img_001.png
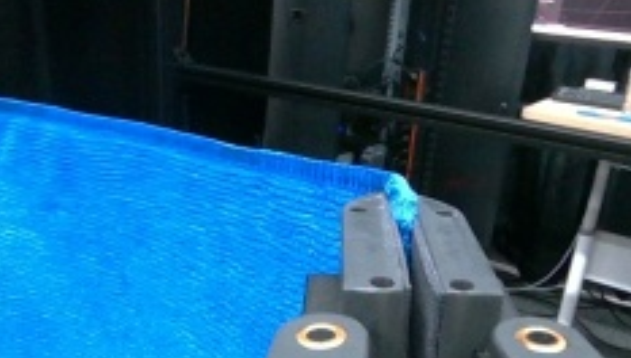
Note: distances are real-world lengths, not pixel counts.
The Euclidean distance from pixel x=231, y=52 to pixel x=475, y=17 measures 0.74 meters.
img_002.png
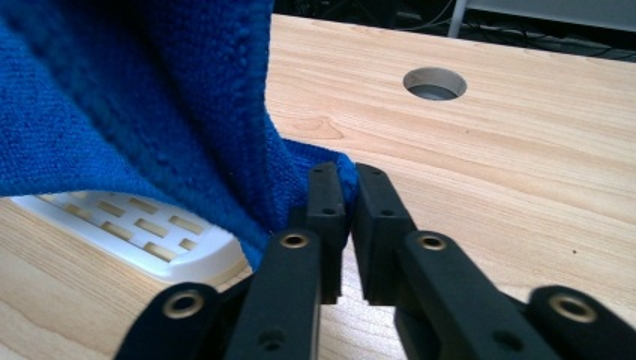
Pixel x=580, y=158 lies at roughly 0.20 meters from the camera.
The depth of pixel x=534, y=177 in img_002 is 0.19 meters.
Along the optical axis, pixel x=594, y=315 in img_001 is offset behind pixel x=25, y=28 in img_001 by 0.50 meters.
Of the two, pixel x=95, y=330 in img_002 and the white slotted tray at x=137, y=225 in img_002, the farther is the white slotted tray at x=137, y=225 in img_002.
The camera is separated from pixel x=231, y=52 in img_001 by 1.65 meters.
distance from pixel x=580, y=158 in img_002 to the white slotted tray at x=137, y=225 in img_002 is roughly 0.26 meters
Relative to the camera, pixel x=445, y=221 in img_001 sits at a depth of 0.10 meters.
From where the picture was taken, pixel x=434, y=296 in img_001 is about 0.08 meters away.
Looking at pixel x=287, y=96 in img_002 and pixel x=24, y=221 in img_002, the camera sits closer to pixel x=24, y=221 in img_002.
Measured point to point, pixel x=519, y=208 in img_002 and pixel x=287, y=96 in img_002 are 0.18 meters apart.
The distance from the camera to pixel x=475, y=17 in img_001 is 1.81 meters.
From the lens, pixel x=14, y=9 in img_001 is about 1.33 meters away.
